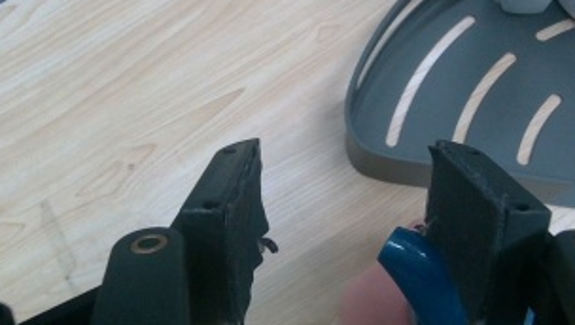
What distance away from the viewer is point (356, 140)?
0.224m

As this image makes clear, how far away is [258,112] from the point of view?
28.4 centimetres

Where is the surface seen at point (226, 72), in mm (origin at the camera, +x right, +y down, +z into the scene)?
(-44, -65, 299)

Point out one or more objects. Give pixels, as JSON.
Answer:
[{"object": "cap", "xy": [432, 307]}]

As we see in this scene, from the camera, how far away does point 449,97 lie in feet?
0.874

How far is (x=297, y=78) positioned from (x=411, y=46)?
0.271 feet

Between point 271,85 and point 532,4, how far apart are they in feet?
0.610

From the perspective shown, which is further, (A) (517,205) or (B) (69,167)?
(B) (69,167)

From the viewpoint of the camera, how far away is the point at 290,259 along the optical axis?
0.813 ft

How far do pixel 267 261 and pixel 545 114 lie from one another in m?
0.199

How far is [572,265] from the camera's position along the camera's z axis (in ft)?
0.206

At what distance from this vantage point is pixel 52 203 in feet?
0.931

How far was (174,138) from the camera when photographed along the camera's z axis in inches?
11.29

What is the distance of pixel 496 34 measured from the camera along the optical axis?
0.909 ft

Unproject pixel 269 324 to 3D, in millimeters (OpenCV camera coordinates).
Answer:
(-10, 93, 237)

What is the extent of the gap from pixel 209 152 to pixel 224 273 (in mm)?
207

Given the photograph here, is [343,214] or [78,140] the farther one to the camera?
[78,140]

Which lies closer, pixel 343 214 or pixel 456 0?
pixel 343 214
